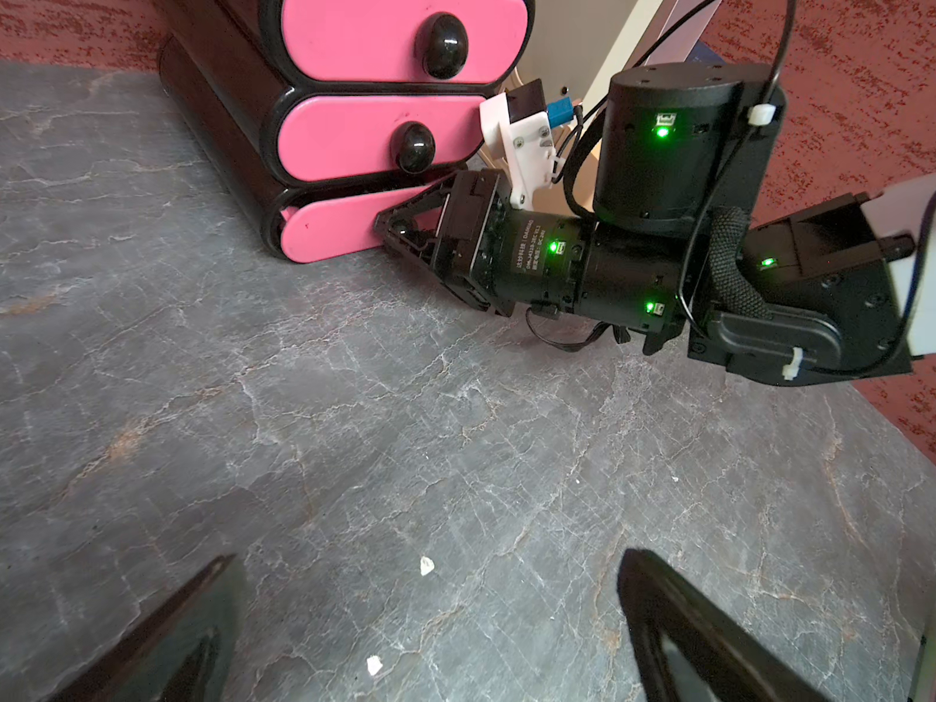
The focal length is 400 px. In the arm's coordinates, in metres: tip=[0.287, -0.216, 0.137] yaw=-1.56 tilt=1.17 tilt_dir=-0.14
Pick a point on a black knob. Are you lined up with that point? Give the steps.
Black knob: pixel (444, 40)
Spot straight below the gripper: (346, 628)
Error right in the image ≈ -0.006 m (measured parallel to the ground, though from here the point appears right of the landing spot)
Error up in the image ≈ 0.241 m
Image right, in the arm's axes = (cos(yaw), sin(yaw)) = (cos(-1.56), sin(-1.56)) = (0.011, -1.000)
Image up, in the arm's axes = (-sin(yaw), cos(yaw)) = (1.000, 0.011)
Move = error right × image right + error up × image up = -0.006 × (0.011, -1.000) + 0.241 × (1.000, 0.011) = (0.241, 0.009) m
Goal = tip + move = (0.287, -0.216) + (0.241, 0.009) = (0.528, -0.207) m
Distance to move = √(0.241² + 0.009²) = 0.241 m
Lined up (within 0.02 m)? 0.241 ≥ 0.02, so no
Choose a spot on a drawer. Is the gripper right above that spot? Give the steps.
Drawer: pixel (327, 40)
Spot straight below the gripper: (346, 628)
Error right in the image ≈ -0.065 m
Error up in the image ≈ 0.218 m
Image right, in the arm's axes = (cos(yaw), sin(yaw)) = (cos(-1.56), sin(-1.56)) = (0.011, -1.000)
Image up, in the arm's axes = (-sin(yaw), cos(yaw)) = (1.000, 0.011)
Move = error right × image right + error up × image up = -0.065 × (0.011, -1.000) + 0.218 × (1.000, 0.011) = (0.217, 0.067) m
Goal = tip + move = (0.287, -0.216) + (0.217, 0.067) = (0.504, -0.149) m
Distance to move = √(0.217² + 0.067²) = 0.227 m
Lined up (within 0.02 m)? 0.227 ≥ 0.02, so no
